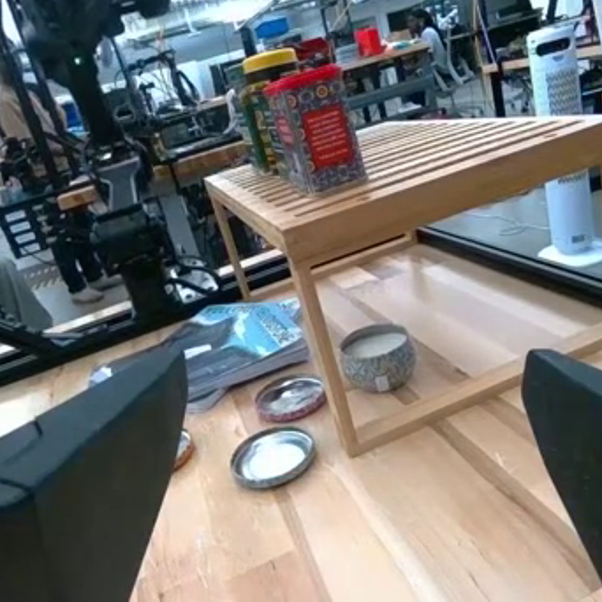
Q1. I want to touch the red-lidded boxy spice tin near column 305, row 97. How should I move, in my own frame?
A1. 11 millimetres to the left, 38 millimetres up and 299 millimetres forward

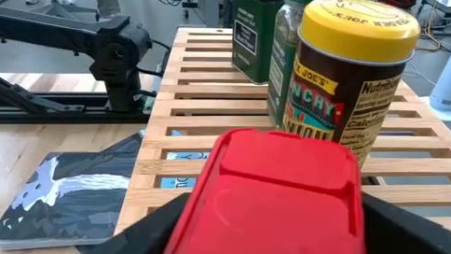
Q2. I want to touch the yellow-capped jar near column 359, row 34. How should I move, in my own frame?
A2. 34 millimetres to the right, 59 millimetres up and 28 millimetres forward

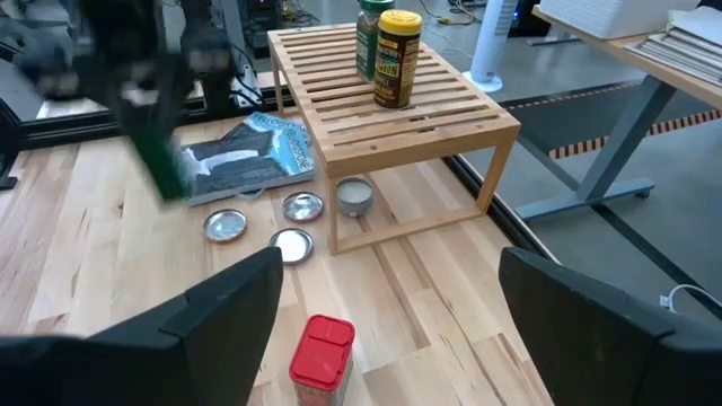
Q3. I want to touch the red lid. How should I move, in my own frame?
A3. 46 millimetres to the left, 191 millimetres down and 158 millimetres forward

